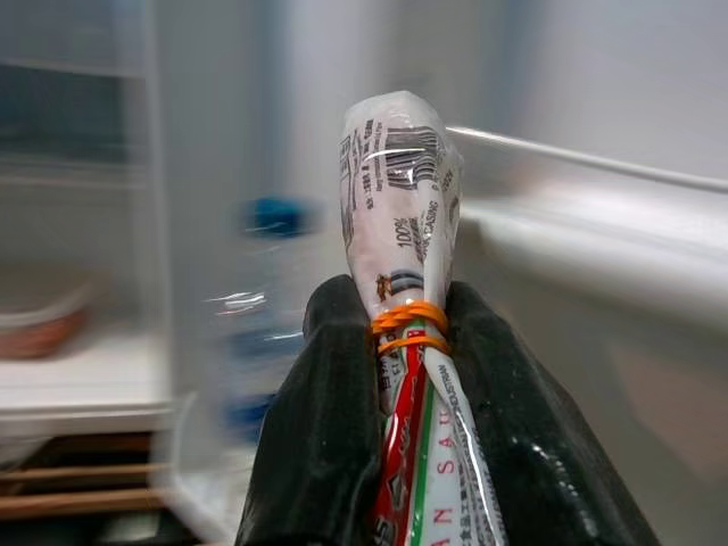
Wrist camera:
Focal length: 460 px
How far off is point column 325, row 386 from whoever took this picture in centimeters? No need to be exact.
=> 6 centimeters
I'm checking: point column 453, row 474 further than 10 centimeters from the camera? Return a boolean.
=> false
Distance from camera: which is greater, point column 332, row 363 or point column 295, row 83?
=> point column 295, row 83
